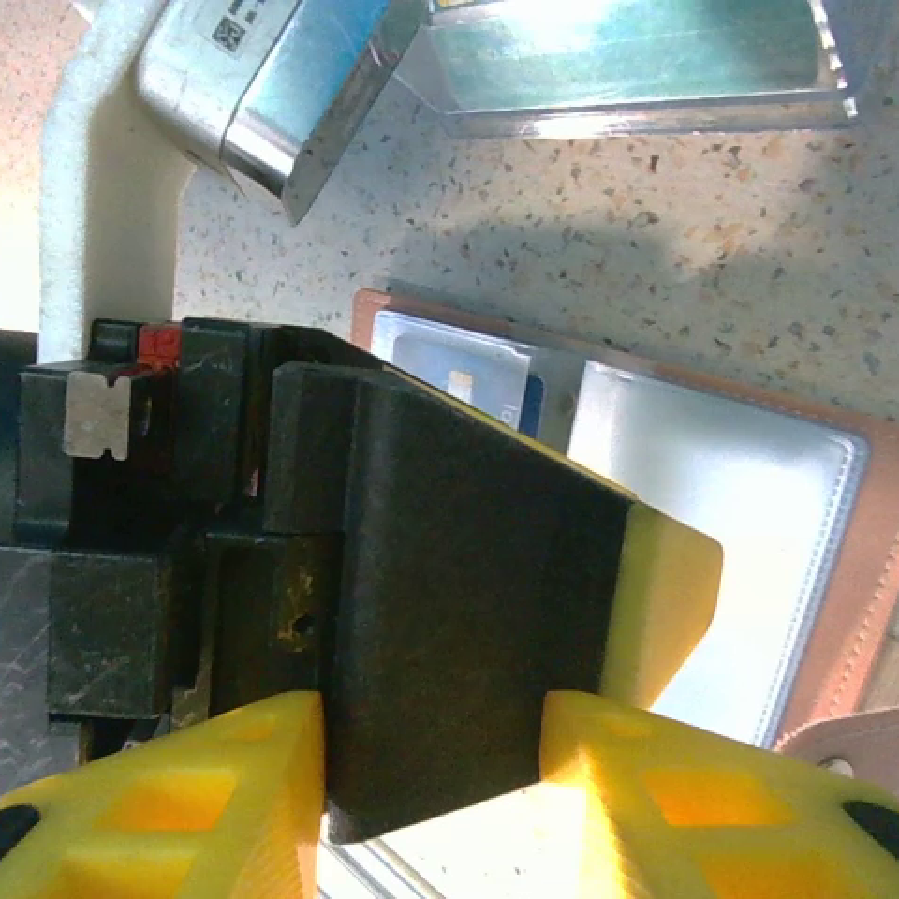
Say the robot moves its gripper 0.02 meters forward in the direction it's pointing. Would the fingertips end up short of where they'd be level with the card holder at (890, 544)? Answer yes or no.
Yes
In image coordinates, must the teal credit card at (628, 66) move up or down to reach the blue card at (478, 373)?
Down
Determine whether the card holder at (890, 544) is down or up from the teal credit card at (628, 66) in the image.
Down
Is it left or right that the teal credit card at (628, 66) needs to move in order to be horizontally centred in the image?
Left
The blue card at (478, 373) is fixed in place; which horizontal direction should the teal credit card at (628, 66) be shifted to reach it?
Left
